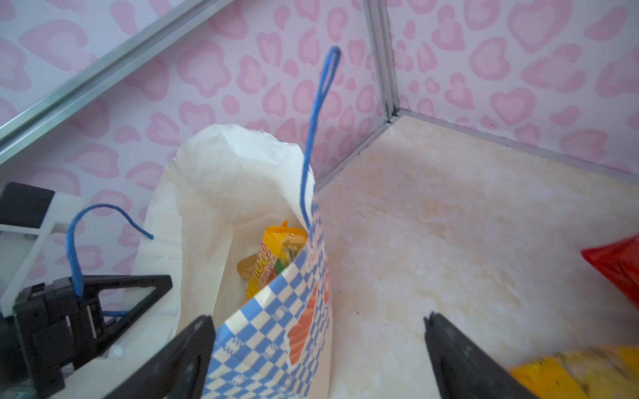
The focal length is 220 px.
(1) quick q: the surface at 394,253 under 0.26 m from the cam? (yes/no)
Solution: No.
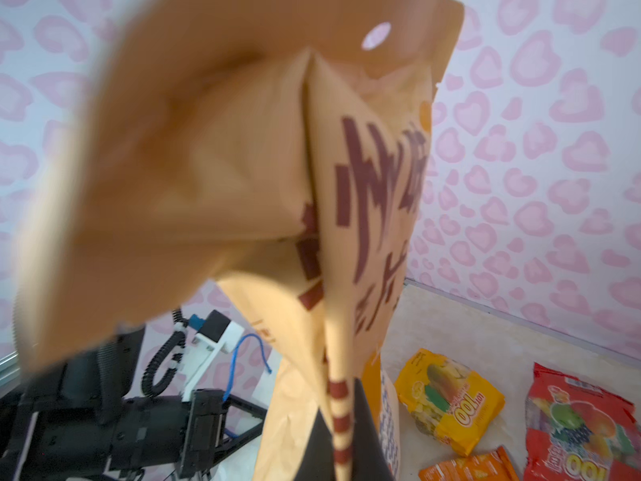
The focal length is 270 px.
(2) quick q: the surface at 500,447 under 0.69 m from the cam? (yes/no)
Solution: Yes.
